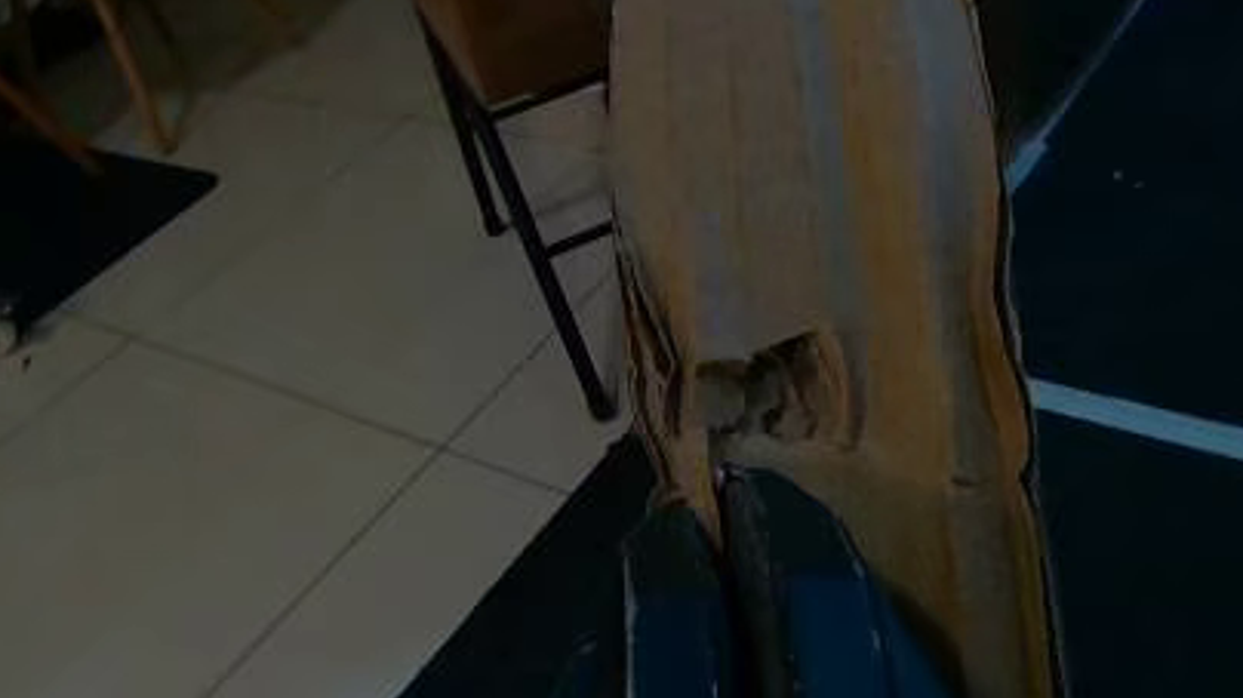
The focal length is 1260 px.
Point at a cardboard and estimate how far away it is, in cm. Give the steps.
Location: (810, 189)
Endpoints: (636, 390), (1013, 337)
Apparent span = sqrt((1013 - 636)**2 + (390 - 337)**2) = 381 px
Real span ~ 3.9 cm
Distance = focal length * real span / apparent span = 1260 * 3.9 / 381 = 12.9 cm
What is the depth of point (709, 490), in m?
0.120
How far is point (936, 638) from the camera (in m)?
0.107
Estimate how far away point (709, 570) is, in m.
0.100
